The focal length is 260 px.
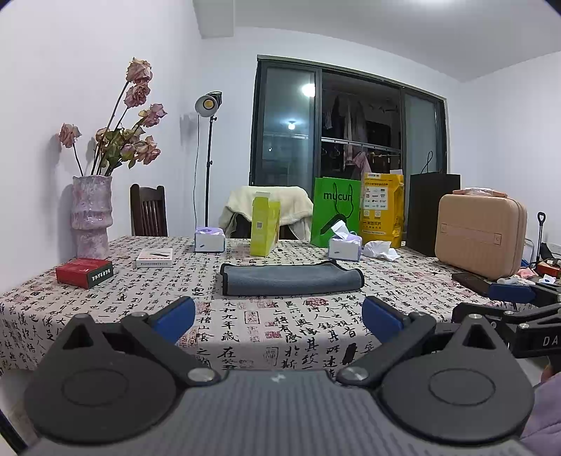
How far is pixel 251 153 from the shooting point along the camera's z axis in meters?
2.34

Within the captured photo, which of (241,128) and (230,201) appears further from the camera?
(241,128)

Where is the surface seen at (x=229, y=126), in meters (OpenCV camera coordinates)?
(-0.450, -0.974, 2.202)

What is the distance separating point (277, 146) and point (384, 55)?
5.615 ft

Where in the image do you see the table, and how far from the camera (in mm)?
(105, 298), 392 mm

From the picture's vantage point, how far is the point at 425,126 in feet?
8.44

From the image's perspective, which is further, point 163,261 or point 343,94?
point 343,94

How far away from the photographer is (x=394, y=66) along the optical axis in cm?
233.7

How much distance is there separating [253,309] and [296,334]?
0.329ft

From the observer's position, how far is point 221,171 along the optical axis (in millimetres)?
2226

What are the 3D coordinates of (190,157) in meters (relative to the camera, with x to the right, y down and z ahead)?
(-0.741, -0.640, 2.041)

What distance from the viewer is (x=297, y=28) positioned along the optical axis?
2.10 m

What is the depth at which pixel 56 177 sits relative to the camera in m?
0.50

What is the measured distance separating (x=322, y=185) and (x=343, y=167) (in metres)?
2.74

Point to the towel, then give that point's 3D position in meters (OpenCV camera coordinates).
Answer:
(291,279), at (0.024, 0.088, 0.505)

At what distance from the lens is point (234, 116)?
7.214 ft

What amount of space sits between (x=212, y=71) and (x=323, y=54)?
1.14 meters

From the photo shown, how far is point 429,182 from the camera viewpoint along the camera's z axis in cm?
88.8

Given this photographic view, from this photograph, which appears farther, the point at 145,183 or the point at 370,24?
the point at 370,24
